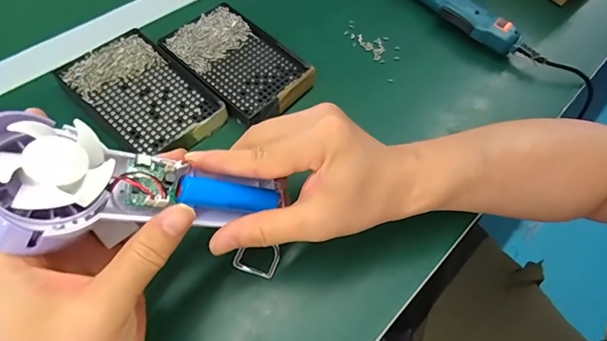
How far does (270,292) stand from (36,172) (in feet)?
0.619

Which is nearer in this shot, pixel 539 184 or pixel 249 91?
pixel 539 184

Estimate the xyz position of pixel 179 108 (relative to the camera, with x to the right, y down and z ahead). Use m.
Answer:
(-0.115, -0.059, 0.385)

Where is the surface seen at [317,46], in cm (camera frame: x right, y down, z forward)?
(1.7, -14.8, 45.6)

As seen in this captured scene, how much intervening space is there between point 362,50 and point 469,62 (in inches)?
5.22

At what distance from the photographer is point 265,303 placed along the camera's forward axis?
1.072 feet

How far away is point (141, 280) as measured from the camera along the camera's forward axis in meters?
0.221

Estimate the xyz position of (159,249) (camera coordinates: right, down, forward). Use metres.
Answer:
(-0.076, 0.041, 0.227)

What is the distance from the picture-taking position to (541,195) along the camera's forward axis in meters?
0.304

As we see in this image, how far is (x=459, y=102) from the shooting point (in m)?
0.415

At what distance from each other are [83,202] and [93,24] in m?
0.310

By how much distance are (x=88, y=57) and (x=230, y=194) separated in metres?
0.239

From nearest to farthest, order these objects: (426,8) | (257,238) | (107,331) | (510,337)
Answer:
(107,331)
(257,238)
(510,337)
(426,8)

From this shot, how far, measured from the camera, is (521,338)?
1.406ft

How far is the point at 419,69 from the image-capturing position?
1.411ft

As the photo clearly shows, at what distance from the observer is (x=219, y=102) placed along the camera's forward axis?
0.380 m

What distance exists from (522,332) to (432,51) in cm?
34.1

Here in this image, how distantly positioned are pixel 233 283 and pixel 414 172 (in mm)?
168

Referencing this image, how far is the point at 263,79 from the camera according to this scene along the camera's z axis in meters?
0.402

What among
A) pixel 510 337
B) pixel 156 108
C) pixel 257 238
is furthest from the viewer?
pixel 510 337

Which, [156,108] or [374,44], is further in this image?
[374,44]

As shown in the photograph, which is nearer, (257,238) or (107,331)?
(107,331)

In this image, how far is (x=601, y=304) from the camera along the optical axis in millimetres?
1069
